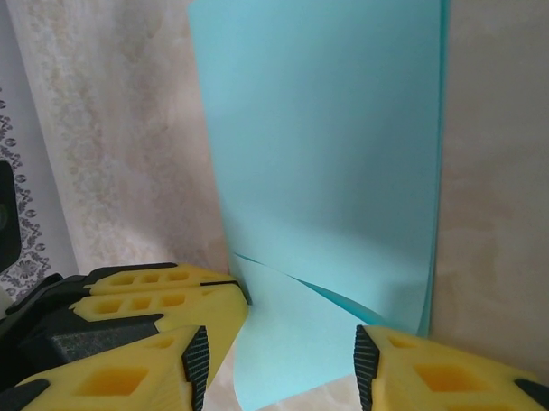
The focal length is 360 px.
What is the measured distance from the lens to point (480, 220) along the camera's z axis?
0.072 meters

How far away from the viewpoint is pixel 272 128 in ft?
0.387

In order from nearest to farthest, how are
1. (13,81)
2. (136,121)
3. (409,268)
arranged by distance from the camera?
(409,268)
(136,121)
(13,81)

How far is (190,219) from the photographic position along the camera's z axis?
0.188 metres

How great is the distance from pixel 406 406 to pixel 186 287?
109 millimetres

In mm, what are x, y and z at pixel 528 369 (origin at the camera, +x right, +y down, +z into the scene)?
(52, 34, 71)

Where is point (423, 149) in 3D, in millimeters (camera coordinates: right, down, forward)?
(33, -13, 79)

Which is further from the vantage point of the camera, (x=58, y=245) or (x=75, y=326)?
(x=58, y=245)

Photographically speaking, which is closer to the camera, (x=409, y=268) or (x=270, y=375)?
(x=409, y=268)

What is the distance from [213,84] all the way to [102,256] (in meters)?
0.334

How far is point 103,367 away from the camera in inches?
2.77

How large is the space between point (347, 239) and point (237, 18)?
8.2 centimetres

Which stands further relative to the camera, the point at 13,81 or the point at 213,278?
the point at 13,81

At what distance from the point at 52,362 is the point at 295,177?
0.106 m

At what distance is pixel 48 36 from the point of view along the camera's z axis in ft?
1.169

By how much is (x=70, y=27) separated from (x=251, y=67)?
0.802 feet

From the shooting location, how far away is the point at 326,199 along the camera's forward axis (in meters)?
0.106

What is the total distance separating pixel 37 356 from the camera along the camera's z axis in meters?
0.121

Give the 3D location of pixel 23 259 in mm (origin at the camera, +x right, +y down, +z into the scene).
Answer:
(-415, 89, 586)

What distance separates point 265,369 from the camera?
0.527 feet

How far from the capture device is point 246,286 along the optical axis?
0.156 m

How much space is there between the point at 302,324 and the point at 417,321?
5.0 cm

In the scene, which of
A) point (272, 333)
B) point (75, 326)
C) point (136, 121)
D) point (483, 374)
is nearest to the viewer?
point (483, 374)
